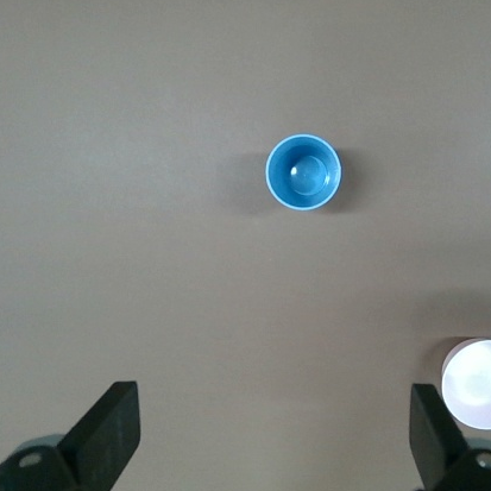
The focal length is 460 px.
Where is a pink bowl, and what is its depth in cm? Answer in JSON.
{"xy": [489, 382], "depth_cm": 60.6}
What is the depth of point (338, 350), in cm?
62.7
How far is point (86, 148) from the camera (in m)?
0.613
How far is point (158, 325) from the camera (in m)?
0.632
